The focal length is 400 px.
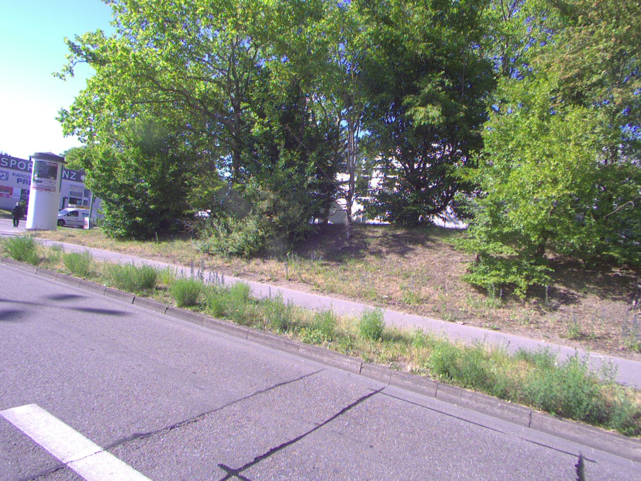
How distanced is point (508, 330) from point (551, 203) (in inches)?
109

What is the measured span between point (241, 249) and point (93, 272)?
515 centimetres

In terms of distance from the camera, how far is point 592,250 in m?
9.47

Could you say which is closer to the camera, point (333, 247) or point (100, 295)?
point (100, 295)

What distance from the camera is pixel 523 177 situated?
9.33 m

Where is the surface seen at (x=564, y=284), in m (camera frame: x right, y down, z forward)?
(6.18, 1.07, 9.97)

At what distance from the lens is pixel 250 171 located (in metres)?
16.1

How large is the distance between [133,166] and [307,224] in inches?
287

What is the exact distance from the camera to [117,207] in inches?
670

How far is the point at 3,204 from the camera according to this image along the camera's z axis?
1845 inches

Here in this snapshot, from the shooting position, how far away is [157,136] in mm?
16051

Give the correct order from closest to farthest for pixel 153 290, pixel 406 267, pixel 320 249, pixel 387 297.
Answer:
pixel 153 290
pixel 387 297
pixel 406 267
pixel 320 249

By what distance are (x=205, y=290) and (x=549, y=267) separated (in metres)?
8.99

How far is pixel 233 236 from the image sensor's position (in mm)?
14412

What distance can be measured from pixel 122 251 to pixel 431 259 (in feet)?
38.0

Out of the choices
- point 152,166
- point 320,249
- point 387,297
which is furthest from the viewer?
point 152,166

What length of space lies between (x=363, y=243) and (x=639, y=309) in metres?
7.76

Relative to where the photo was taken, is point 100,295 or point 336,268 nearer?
point 100,295

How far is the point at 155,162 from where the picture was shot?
57.2 feet

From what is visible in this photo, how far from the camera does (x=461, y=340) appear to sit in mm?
6631

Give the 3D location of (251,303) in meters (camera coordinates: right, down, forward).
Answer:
(-1.33, 1.17, 7.58)

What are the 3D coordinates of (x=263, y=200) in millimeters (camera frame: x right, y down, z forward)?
(-2113, -1429, 14675)

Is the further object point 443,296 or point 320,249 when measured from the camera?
point 320,249
